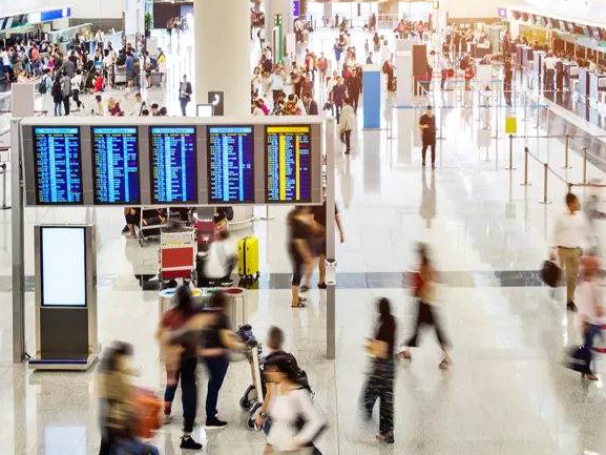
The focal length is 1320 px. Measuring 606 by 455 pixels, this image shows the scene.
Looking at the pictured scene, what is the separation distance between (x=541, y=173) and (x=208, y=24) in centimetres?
776

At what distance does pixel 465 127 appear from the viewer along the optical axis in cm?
3394

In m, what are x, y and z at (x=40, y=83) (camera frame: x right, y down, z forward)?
(-8.71, -4.78, 44.19)

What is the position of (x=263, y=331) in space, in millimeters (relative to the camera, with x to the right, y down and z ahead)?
(-415, 1085, 13810)

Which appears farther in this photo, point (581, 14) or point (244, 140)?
point (581, 14)

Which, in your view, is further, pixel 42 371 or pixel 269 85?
pixel 269 85

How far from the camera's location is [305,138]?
41.5 ft

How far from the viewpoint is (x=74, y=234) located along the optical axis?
1206cm

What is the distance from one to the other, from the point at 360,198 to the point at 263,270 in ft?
19.2

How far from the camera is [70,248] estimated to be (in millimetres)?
12108

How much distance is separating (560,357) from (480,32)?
61.4 meters

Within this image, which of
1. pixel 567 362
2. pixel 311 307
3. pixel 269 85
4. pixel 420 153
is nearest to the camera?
pixel 567 362

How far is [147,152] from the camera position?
12.6 meters

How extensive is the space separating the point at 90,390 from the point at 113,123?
98.7 inches

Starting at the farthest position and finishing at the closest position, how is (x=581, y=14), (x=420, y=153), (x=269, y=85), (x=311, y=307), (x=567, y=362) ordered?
(x=581, y=14)
(x=269, y=85)
(x=420, y=153)
(x=311, y=307)
(x=567, y=362)

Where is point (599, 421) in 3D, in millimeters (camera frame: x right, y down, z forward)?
(2436, 1599, 10800)

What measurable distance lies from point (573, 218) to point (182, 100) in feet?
80.4

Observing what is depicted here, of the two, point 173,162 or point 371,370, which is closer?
point 371,370

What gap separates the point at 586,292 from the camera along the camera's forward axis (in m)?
11.7

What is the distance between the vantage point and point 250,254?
1609 centimetres

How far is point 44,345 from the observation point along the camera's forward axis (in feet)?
40.9

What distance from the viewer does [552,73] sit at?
148ft

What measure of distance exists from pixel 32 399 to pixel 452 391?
3.68 meters
